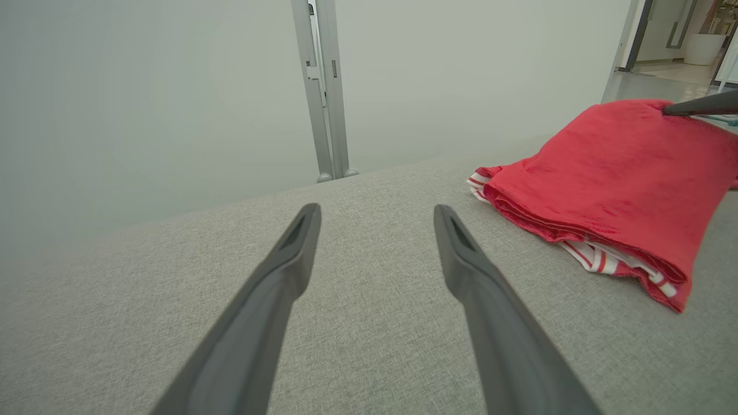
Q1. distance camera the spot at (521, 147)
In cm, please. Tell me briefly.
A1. From the viewpoint of this photo, the spot at (521, 147) is 48.5 centimeters away.

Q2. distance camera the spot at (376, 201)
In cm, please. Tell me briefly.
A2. From the viewpoint of this photo, the spot at (376, 201) is 34.2 centimeters away.

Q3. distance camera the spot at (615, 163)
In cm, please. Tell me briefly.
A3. From the viewpoint of this photo, the spot at (615, 163) is 27.3 centimeters away.

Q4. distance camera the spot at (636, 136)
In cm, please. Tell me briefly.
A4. From the viewpoint of this photo, the spot at (636, 136) is 27.8 centimeters away.

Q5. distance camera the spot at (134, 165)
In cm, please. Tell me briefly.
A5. From the viewpoint of this photo, the spot at (134, 165) is 55.9 centimeters away.

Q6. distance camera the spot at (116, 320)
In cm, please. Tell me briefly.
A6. From the viewpoint of this photo, the spot at (116, 320) is 21.0 centimeters away.

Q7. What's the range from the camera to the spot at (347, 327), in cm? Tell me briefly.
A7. From the lens, the spot at (347, 327) is about 19.7 centimeters away.

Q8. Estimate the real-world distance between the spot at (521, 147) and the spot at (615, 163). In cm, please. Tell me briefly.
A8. From the spot at (521, 147) to the spot at (615, 163) it is 22.0 centimeters.

